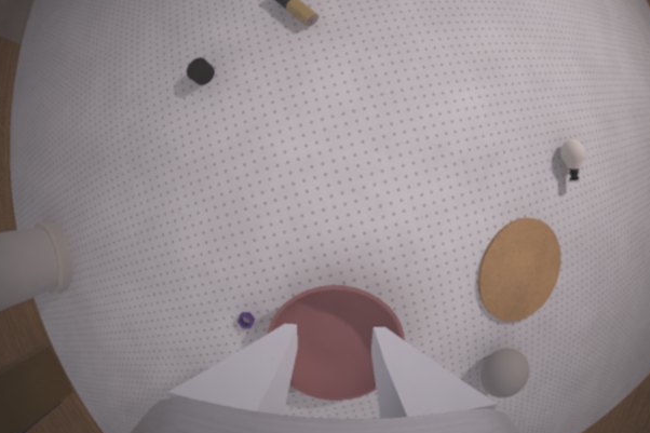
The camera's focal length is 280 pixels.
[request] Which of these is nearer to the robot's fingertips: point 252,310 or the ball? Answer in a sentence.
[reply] That would be point 252,310.
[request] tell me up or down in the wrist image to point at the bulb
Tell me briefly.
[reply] Up, toward the bulb.
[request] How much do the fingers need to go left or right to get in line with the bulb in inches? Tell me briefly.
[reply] Just about 8.4 inches right.
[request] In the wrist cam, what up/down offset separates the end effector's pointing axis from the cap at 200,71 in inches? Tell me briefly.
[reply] A correction of 6.9 inches up.
